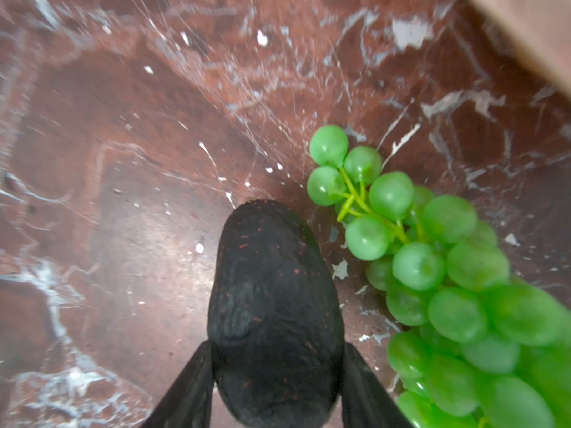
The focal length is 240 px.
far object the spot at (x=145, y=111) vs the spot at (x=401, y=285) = spot at (x=145, y=111)
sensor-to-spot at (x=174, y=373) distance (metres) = 0.145
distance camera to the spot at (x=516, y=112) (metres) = 0.134
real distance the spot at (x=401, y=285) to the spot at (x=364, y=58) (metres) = 0.110
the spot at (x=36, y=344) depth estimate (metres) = 0.143
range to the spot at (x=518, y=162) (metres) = 0.136
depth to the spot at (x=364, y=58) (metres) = 0.131
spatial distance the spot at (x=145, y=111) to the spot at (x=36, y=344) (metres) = 0.151
